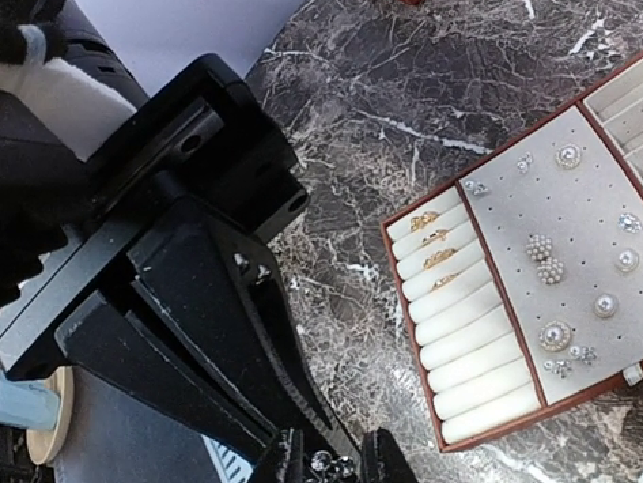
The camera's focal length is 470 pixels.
depth to pixel (623,98) ... 221 mm
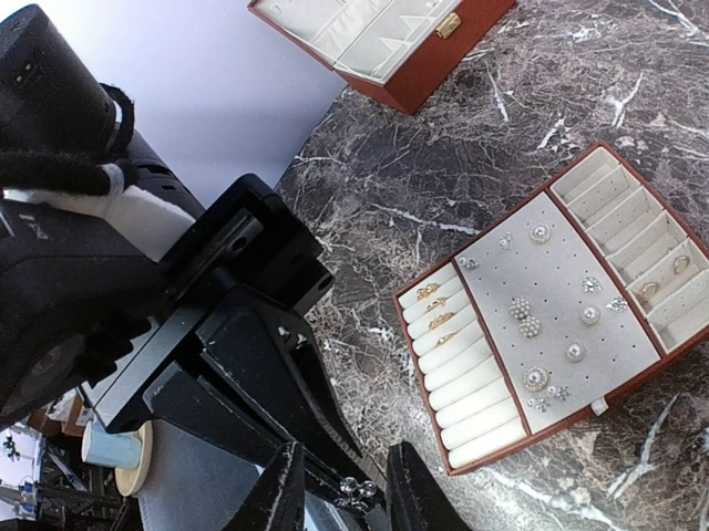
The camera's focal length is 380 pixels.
depth to pixel (184,156) ... 584 mm
